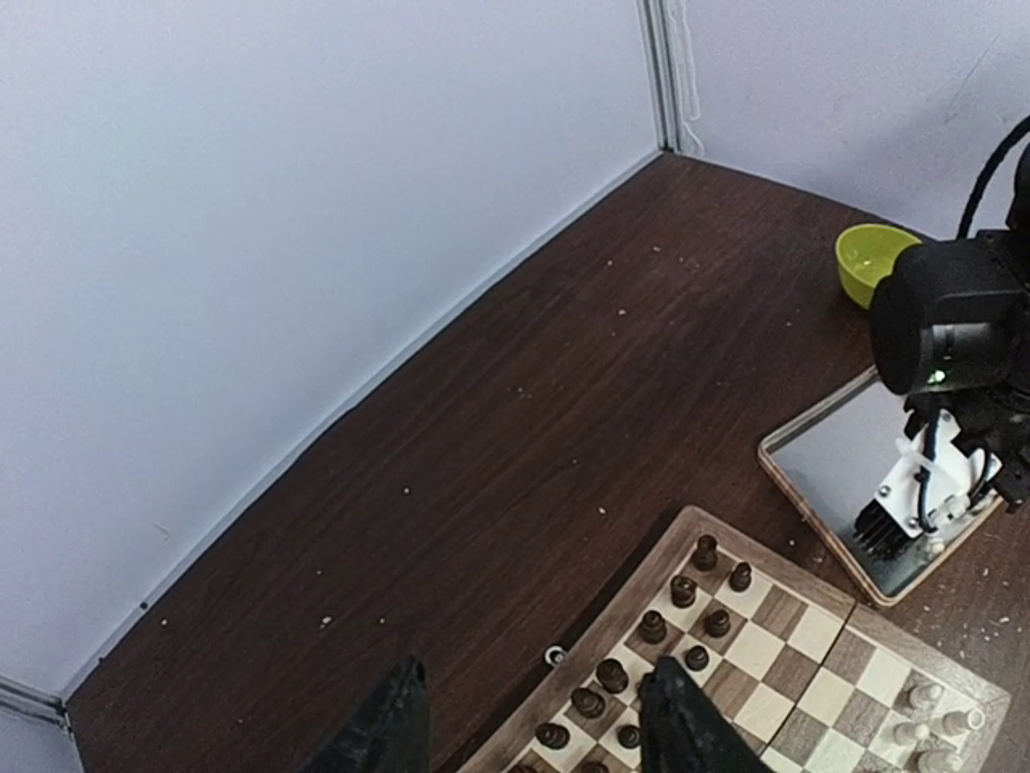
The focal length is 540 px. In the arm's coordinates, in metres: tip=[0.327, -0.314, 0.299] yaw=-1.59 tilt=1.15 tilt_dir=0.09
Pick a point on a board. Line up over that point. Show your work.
Board: pixel (810, 675)
Where the gripper would land: (636, 758)
Error right in the image: about 0.117 m
Error up in the image: about 0.036 m
Image right, in the arm's axes = (cos(yaw), sin(yaw)) = (cos(-1.59), sin(-1.59)) = (-0.019, -1.000)
Image up, in the arm's axes = (-sin(yaw), cos(yaw)) = (1.000, -0.019)
Move = error right * image right + error up * image up = 0.117 * (-0.019, -1.000) + 0.036 * (1.000, -0.019) = (0.034, -0.118) m
Target = tip + move = (0.327, -0.314) + (0.034, -0.118) = (0.361, -0.432) m
Length of the move = sqrt(0.034^2 + (-0.118)^2) = 0.123 m
Lined up already (within 0.02 m)? 0.123 >= 0.02, so no
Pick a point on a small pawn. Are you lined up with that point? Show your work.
Small pawn: pixel (910, 733)
Where the gripper would land: (636, 758)
Error right in the image: about 0.179 m
Error up in the image: about -0.018 m, ignoring height (the point only appears above the landing spot because of the viewpoint)
Image right, in the arm's axes = (cos(yaw), sin(yaw)) = (cos(-1.59), sin(-1.59)) = (-0.019, -1.000)
Image up, in the arm's axes = (-sin(yaw), cos(yaw)) = (1.000, -0.019)
Move = error right * image right + error up * image up = 0.179 * (-0.019, -1.000) + (-0.018) * (1.000, -0.019) = (-0.021, -0.179) m
Target = tip + move = (0.327, -0.314) + (-0.021, -0.179) = (0.306, -0.493) m
Length of the move = sqrt((-0.021)^2 + (-0.179)^2) = 0.180 m
Lined up (within 0.02 m)? 0.180 >= 0.02, so no
